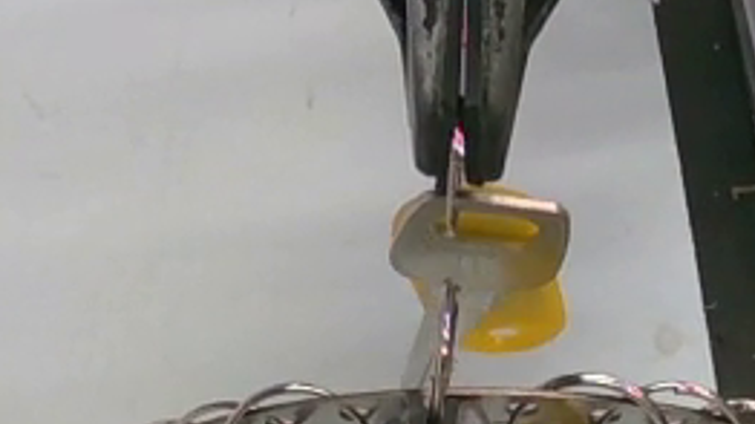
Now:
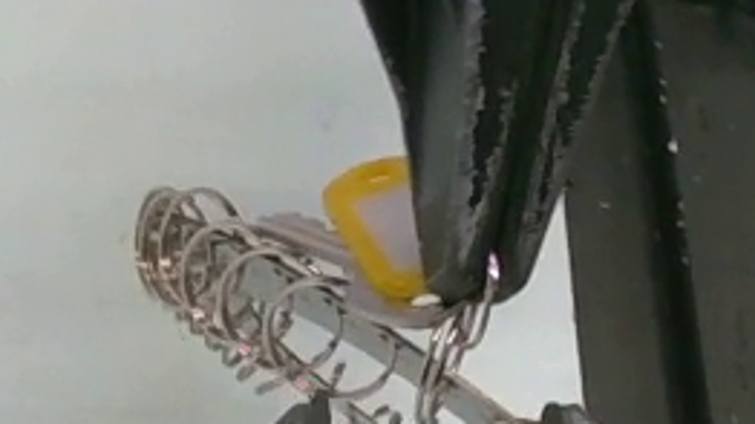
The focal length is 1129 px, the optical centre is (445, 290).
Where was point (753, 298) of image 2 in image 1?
out of view
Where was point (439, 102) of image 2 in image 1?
moved
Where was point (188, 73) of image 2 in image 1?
[367, 272]
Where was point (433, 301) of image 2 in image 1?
moved
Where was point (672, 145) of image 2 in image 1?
out of view
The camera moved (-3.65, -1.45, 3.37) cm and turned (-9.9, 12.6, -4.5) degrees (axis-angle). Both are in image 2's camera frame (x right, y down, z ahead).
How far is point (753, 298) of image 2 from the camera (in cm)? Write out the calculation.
Match in image 1: out of view, so can't triangulate
Depth by eye ≈ 39.6 cm
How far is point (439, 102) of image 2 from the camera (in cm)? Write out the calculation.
Match in image 1: it moved, so can't triangulate
Depth by eye ≈ 14.6 cm
